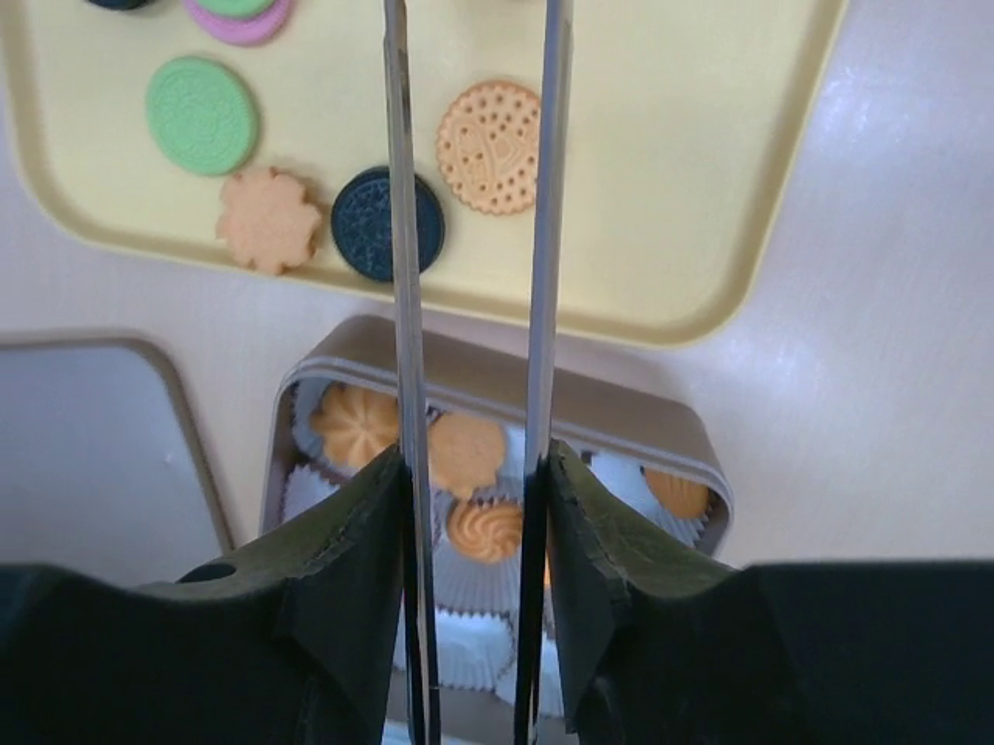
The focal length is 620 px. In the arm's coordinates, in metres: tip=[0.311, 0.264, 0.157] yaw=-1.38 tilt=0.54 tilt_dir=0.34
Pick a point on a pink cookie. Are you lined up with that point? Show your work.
Pink cookie: at (243, 31)
Spot straight below the gripper: (514, 326)
Error right in the picture ≈ -0.100 m
Error up in the picture ≈ 0.115 m
Picture right, in the arm's axes = (cos(yaw), sin(yaw)) = (cos(-1.38), sin(-1.38)) = (0.190, -0.982)
Picture up, in the arm's axes = (-sin(yaw), cos(yaw)) = (0.982, 0.190)
Move = error right * picture right + error up * picture up = -0.100 * (0.190, -0.982) + 0.115 * (0.982, 0.190) = (0.094, 0.120) m
Target = tip + move = (0.311, 0.264) + (0.094, 0.120) = (0.405, 0.384) m
Length of the move = sqrt(0.094^2 + 0.120^2) = 0.152 m
Lined up (within 0.02 m)? 0.152 >= 0.02, so no
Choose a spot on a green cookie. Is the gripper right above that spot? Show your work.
Green cookie: at (202, 112)
Spot straight below the gripper: (514, 326)
Error right in the picture ≈ -0.123 m
Error up in the picture ≈ 0.088 m
Picture right, in the arm's axes = (cos(yaw), sin(yaw)) = (cos(-1.38), sin(-1.38)) = (0.190, -0.982)
Picture up, in the arm's axes = (-sin(yaw), cos(yaw)) = (0.982, 0.190)
Move = error right * picture right + error up * picture up = -0.123 * (0.190, -0.982) + 0.088 * (0.982, 0.190) = (0.063, 0.138) m
Target = tip + move = (0.311, 0.264) + (0.063, 0.138) = (0.374, 0.402) m
Length of the move = sqrt(0.063^2 + 0.138^2) = 0.152 m
Lined up (within 0.02 m)? 0.152 >= 0.02, so no
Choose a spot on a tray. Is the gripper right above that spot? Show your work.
Tray: at (695, 92)
Spot straight below the gripper: (514, 326)
Error right in the picture ≈ 0.069 m
Error up in the picture ≈ 0.090 m
Picture right, in the arm's axes = (cos(yaw), sin(yaw)) = (cos(-1.38), sin(-1.38)) = (0.190, -0.982)
Picture up, in the arm's axes = (-sin(yaw), cos(yaw)) = (0.982, 0.190)
Move = error right * picture right + error up * picture up = 0.069 * (0.190, -0.982) + 0.090 * (0.982, 0.190) = (0.101, -0.051) m
Target = tip + move = (0.311, 0.264) + (0.101, -0.051) = (0.412, 0.213) m
Length of the move = sqrt(0.101^2 + (-0.051)^2) = 0.113 m
Lined up (within 0.02 m)? 0.113 >= 0.02, so no
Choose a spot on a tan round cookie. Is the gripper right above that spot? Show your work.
Tan round cookie: at (488, 131)
Spot straight below the gripper: (514, 326)
Error right in the picture ≈ -0.008 m
Error up in the picture ≈ 0.078 m
Picture right, in the arm's axes = (cos(yaw), sin(yaw)) = (cos(-1.38), sin(-1.38)) = (0.190, -0.982)
Picture up, in the arm's axes = (-sin(yaw), cos(yaw)) = (0.982, 0.190)
Move = error right * picture right + error up * picture up = -0.008 * (0.190, -0.982) + 0.078 * (0.982, 0.190) = (0.075, 0.023) m
Target = tip + move = (0.311, 0.264) + (0.075, 0.023) = (0.386, 0.287) m
Length of the move = sqrt(0.075^2 + 0.023^2) = 0.078 m
Lined up (within 0.02 m)? 0.078 >= 0.02, so no
